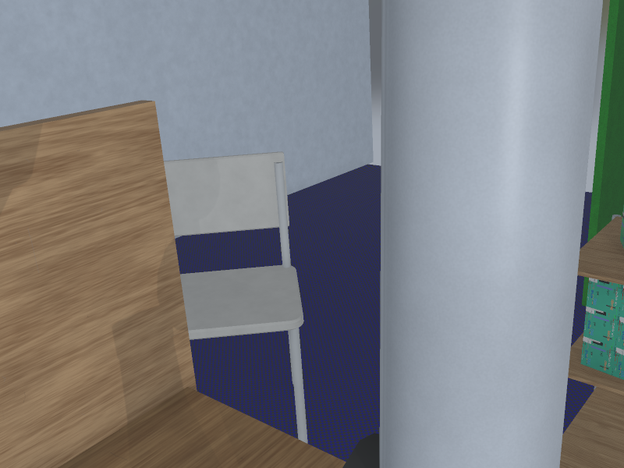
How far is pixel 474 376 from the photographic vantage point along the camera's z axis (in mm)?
184

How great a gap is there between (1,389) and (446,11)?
0.52 meters

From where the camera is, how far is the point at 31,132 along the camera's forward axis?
527 mm

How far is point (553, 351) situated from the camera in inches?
7.34

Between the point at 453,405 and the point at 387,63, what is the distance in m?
0.10

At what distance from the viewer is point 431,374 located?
0.621 ft

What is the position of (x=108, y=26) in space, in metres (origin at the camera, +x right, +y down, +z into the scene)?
(-1.037, -1.057, 3.282)

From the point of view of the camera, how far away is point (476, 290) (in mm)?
177

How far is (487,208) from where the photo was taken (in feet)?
0.56

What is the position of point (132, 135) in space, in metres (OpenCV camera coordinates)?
(-0.168, -0.093, 0.604)

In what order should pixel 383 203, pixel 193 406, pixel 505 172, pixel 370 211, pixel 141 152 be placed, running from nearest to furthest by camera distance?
pixel 505 172, pixel 383 203, pixel 141 152, pixel 193 406, pixel 370 211

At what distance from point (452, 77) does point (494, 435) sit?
10.3 cm

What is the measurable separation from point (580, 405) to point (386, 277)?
7.079ft

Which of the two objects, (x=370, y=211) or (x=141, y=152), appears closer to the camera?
(x=141, y=152)

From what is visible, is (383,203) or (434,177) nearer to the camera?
(434,177)

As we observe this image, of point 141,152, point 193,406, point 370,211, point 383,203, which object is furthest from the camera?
point 370,211

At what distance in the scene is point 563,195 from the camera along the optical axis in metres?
0.17

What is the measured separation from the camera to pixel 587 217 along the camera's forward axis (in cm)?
376.3

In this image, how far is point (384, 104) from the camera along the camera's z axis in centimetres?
18.9

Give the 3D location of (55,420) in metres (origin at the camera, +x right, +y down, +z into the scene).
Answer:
(-0.236, 0.171, 0.591)

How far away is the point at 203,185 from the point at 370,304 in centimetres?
113.0

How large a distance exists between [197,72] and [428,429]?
3.78 metres

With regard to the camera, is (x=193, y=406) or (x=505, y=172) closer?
(x=505, y=172)
